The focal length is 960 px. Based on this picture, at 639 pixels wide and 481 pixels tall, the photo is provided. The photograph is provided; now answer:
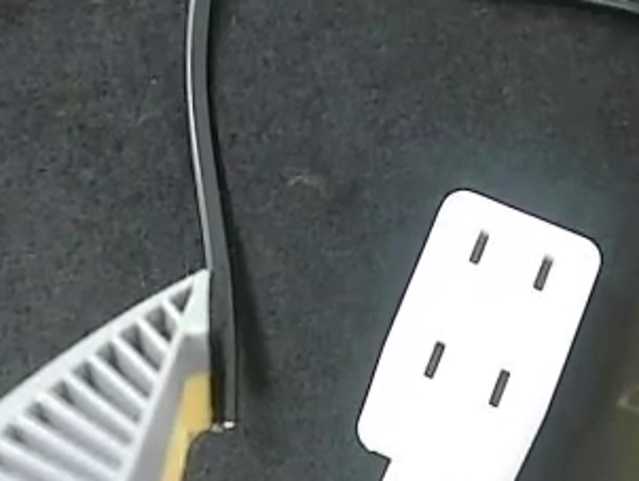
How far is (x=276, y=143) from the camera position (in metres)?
0.197

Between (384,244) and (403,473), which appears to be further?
(384,244)

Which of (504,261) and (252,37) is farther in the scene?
(252,37)

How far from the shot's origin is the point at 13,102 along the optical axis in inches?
7.90

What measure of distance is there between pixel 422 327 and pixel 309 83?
0.060 metres

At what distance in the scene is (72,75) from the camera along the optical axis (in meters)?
0.202

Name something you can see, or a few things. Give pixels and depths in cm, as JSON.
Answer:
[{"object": "outlet block", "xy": [483, 352], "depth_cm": 16.7}]

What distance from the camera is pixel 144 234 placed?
19.4 cm

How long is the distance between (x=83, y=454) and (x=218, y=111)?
0.113m

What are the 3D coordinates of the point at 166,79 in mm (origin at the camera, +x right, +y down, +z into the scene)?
(-33, -34, 201)

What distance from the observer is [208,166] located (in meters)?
0.195

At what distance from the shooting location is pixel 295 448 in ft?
0.605

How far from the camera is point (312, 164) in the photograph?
196mm

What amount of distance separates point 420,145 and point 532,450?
0.061 metres

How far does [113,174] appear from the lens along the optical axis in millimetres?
197

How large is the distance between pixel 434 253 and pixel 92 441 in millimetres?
86

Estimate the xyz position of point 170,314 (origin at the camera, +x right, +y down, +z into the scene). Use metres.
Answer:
(-0.019, 0.009, 0.120)
